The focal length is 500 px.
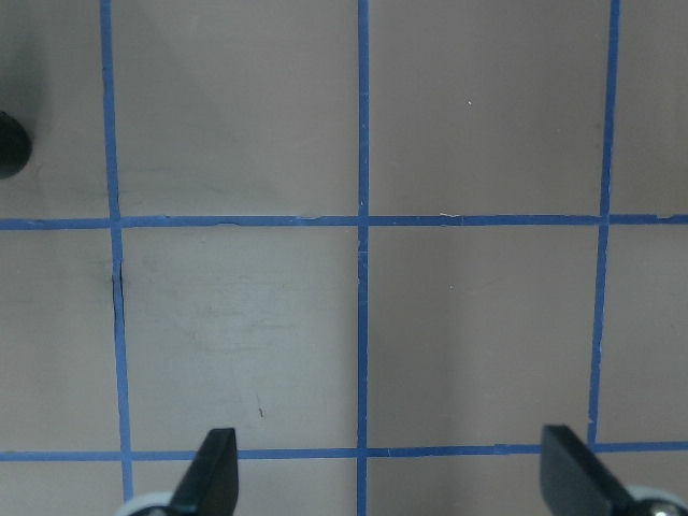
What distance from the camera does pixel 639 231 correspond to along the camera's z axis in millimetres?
498

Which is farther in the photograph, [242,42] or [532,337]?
[532,337]

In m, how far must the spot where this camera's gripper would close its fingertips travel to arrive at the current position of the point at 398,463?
0.389

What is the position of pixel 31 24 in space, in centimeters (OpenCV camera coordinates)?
(-29.6, -21.8, 46.1)

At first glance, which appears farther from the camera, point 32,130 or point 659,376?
point 659,376

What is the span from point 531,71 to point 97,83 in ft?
1.359

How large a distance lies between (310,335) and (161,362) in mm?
150

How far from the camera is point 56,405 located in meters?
0.498

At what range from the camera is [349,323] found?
49.8 centimetres

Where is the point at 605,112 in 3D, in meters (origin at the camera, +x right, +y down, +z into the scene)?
(0.251, -0.142, 0.485)

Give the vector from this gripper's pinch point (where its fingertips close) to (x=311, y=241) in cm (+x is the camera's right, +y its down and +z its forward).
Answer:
(-4.9, -7.4, 32.9)

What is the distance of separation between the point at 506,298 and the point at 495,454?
16.4 cm

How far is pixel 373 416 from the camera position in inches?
20.02

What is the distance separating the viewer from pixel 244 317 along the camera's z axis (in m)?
0.495

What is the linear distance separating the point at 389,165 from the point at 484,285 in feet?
0.502

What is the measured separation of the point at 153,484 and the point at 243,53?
0.440 m

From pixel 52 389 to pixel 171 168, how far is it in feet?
0.830

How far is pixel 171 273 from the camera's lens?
488 mm

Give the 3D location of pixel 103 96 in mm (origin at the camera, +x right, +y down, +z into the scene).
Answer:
(-232, -153, 470)

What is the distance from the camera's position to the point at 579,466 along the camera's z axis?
12.1 centimetres

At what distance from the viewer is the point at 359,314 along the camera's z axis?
0.498 meters

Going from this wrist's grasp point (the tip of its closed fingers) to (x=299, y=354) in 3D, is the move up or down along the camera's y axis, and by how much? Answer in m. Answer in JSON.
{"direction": "down", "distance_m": 0.039}

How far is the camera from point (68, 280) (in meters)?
0.486

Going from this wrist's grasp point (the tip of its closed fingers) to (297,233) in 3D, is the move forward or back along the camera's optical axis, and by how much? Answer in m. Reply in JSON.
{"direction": "forward", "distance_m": 0.328}
